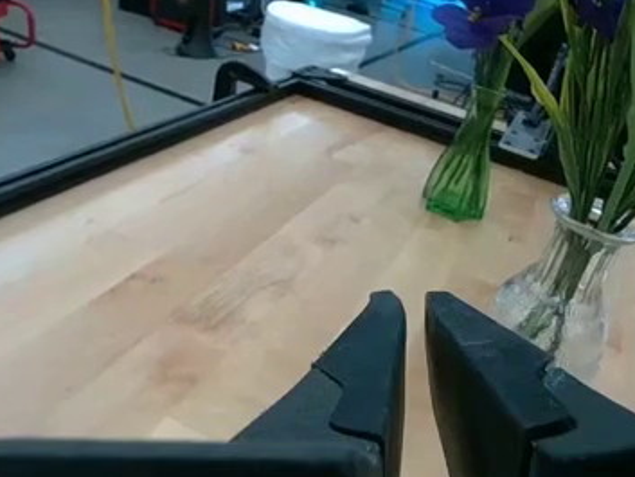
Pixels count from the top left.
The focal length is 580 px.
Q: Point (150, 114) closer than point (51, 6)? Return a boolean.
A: True
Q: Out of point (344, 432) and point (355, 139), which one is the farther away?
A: Point (355, 139) is further away.
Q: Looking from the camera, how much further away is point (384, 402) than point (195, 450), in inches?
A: Roughly 1.2 inches.
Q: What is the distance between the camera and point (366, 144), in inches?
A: Depth: 27.3 inches.
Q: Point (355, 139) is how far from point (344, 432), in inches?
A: Best guess: 26.1 inches.
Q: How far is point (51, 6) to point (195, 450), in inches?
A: Best guess: 190.5 inches.
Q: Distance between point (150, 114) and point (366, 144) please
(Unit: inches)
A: approx 96.4 inches
